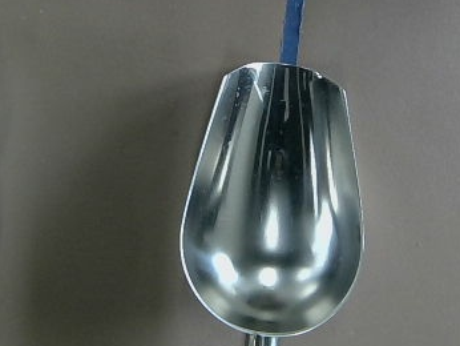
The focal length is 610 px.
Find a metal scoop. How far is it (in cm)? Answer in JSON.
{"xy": [270, 228], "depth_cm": 33.9}
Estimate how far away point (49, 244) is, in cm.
37.4
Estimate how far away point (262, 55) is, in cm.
36.9
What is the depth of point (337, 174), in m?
0.34
